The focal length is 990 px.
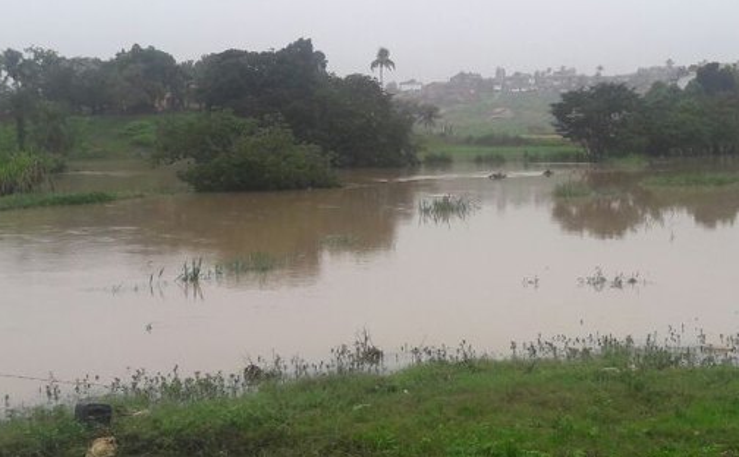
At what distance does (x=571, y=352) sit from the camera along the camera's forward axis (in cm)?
910

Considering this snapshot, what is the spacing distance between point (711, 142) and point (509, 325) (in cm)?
3468

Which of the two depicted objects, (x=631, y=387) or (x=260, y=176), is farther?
(x=260, y=176)

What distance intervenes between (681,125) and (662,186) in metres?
13.9

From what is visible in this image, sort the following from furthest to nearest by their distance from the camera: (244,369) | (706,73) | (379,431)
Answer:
(706,73) > (244,369) > (379,431)

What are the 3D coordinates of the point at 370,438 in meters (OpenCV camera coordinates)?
(0.01, 1.35, 6.32)

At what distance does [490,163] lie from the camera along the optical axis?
150 ft

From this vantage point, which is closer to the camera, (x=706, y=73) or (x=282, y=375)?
(x=282, y=375)

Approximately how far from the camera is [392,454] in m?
6.03

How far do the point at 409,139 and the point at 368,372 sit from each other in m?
35.6

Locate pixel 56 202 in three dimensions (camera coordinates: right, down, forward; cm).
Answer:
(-836, -68, 2650)

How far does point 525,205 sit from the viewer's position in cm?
2574

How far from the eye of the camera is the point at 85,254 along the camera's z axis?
1783 cm

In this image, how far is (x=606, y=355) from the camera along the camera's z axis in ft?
28.9

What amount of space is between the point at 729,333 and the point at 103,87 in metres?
49.6

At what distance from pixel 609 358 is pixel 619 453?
121 inches

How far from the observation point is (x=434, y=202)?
1005 inches

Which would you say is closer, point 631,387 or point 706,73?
point 631,387

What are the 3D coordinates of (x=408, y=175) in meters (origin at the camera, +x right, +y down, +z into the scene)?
(1.53, -2.10, 38.84)

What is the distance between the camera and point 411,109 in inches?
2358

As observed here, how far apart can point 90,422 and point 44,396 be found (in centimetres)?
170

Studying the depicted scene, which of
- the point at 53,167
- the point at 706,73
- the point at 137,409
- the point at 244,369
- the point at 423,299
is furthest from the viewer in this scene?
the point at 706,73

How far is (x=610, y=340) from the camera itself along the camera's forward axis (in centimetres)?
956
